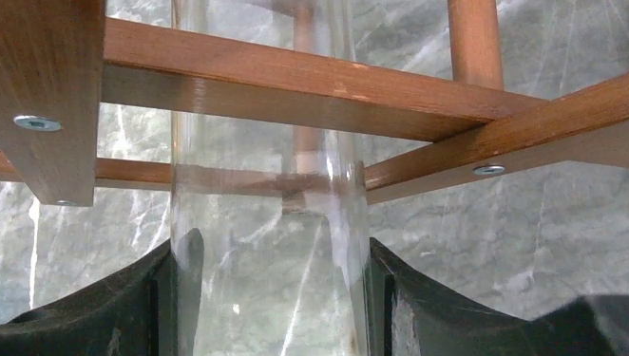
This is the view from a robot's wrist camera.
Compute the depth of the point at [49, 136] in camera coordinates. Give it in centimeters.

8.2 cm

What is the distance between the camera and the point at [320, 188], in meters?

0.106 m

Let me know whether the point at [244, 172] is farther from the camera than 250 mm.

No

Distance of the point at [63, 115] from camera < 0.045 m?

No

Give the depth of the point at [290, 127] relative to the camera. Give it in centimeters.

9.9 cm

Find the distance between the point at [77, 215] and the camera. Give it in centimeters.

27.0 cm

